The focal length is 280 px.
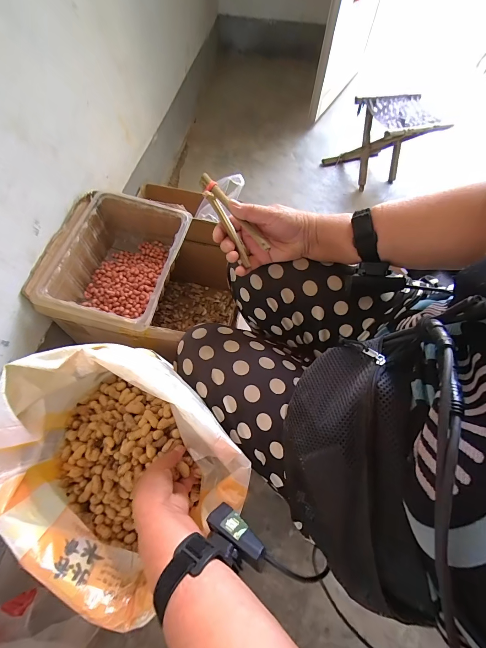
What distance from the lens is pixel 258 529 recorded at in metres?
0.641

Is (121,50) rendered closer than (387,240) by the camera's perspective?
No

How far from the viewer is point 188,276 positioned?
3.002ft

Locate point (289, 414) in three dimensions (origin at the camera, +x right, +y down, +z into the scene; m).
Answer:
(0.055, 0.107, 0.334)

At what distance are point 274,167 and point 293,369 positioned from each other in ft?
4.096

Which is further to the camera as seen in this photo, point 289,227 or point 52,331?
point 52,331

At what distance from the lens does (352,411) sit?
27.1cm

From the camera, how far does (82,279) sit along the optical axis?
2.176 feet

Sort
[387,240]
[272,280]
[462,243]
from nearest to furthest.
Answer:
1. [462,243]
2. [387,240]
3. [272,280]

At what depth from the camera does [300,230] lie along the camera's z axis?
38.5 centimetres

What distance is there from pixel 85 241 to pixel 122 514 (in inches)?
22.02

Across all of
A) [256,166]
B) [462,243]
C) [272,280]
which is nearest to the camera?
[462,243]

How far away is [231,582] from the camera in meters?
0.250

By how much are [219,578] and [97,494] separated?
11.75 inches

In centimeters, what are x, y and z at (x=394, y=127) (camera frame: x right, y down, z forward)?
(57.5, -74.3, 106.8)

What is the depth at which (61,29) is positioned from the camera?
56.4 cm

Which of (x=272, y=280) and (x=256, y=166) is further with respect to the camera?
(x=256, y=166)

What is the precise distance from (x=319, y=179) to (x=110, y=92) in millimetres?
925

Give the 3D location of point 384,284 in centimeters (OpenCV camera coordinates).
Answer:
(18.4, -5.1, 36.8)

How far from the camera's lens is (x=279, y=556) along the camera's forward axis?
0.622m

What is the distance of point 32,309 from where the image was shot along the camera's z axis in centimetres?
57.6

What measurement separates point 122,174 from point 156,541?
0.930 meters

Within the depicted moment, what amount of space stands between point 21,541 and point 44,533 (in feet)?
0.066
